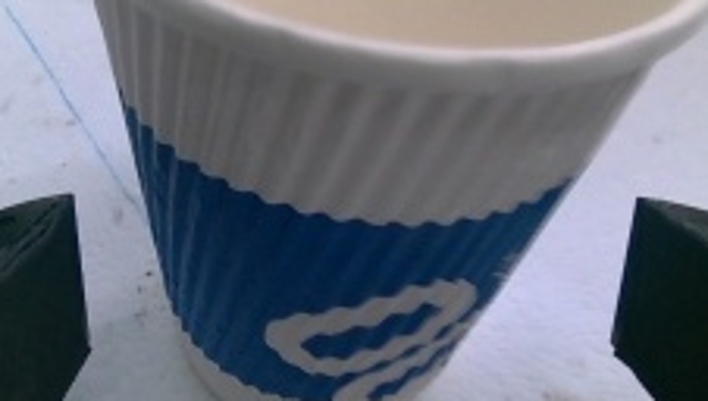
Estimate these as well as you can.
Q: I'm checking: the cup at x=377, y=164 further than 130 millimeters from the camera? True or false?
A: false
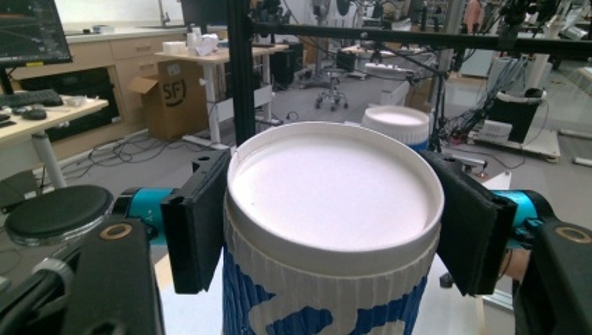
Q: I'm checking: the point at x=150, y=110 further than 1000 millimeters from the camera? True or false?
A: true
